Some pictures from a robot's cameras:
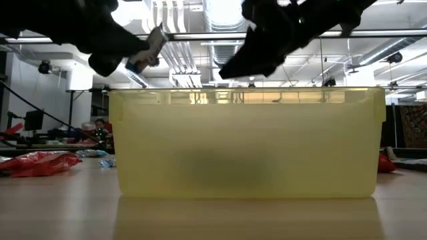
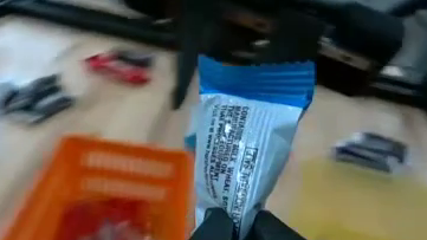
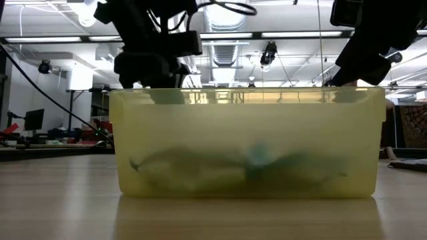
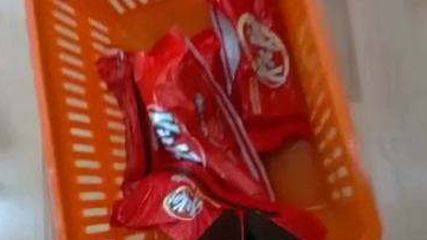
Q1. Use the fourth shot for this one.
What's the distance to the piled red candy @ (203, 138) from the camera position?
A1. 5.9 inches.

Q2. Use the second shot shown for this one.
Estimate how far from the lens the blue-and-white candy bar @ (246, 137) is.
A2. 4.1 inches.

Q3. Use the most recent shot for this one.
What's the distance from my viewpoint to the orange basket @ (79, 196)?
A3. 6.0 inches.

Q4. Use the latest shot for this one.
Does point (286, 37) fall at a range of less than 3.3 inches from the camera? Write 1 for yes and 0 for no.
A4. 0

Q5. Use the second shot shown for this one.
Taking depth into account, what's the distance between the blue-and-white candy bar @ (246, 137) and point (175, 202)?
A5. 9.1 inches.

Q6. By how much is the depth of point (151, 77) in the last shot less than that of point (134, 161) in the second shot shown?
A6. 6.8 inches.

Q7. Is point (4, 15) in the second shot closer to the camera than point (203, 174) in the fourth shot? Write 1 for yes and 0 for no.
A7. 0

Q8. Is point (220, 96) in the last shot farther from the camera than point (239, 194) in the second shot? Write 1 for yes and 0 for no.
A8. 1

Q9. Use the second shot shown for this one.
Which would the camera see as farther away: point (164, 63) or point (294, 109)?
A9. Point (164, 63).

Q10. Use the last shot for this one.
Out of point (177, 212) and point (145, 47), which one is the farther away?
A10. Point (145, 47).

